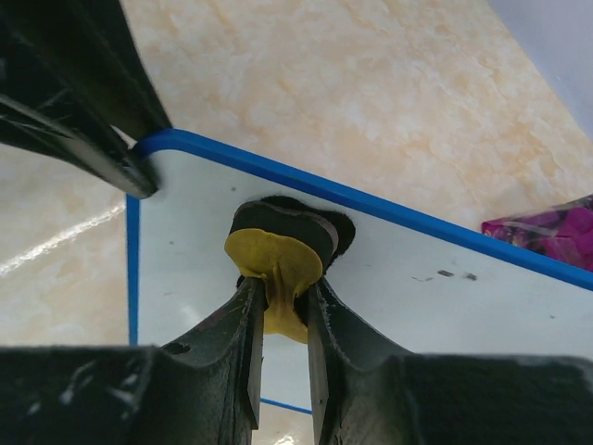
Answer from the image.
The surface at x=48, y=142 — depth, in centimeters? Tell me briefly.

In camera coordinates, the surface at x=48, y=142 has a depth of 11.2 cm.

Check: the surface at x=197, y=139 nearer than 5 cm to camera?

No

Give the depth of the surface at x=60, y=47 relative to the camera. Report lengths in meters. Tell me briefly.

Along the camera's viewing axis, the surface at x=60, y=47 is 0.096 m out.

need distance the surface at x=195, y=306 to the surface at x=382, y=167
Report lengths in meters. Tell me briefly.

The straight-line distance between the surface at x=195, y=306 and the surface at x=382, y=167 is 0.247 m.

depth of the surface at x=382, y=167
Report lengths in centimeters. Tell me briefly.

The surface at x=382, y=167 is at a depth of 36.8 cm.

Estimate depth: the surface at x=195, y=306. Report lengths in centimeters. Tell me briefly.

The z-distance from the camera to the surface at x=195, y=306 is 19.1 cm.

